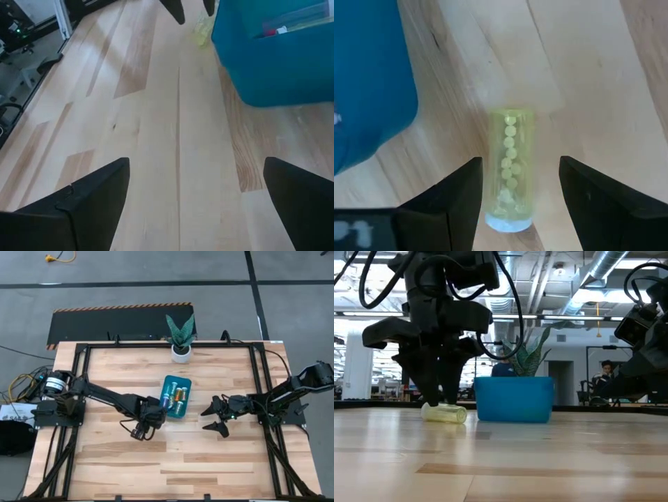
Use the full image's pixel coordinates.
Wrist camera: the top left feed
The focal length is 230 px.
Give me the range from the camera to the basket at 300,63. Report lengths in cm. Roughly is fine. 14 centimetres.
How far into the scene is point 65,88, counting from the camera, in cm? Roughly is fine. 37 centimetres.
Depth reading at point 92,62, in cm? Roughly is fine. 39 centimetres.
What's the camera depth reading for point 140,162, in cm? Roughly is fine. 20 centimetres.
